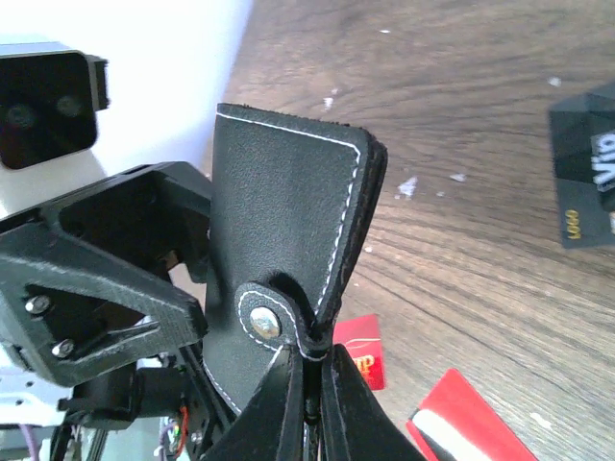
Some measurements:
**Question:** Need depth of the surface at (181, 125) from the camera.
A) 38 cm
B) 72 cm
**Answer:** B

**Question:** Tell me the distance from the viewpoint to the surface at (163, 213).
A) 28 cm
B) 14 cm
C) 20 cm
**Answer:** C

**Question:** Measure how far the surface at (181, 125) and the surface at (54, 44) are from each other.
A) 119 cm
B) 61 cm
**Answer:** B

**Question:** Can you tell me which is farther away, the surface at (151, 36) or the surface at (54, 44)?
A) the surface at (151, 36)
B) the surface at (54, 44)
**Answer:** A

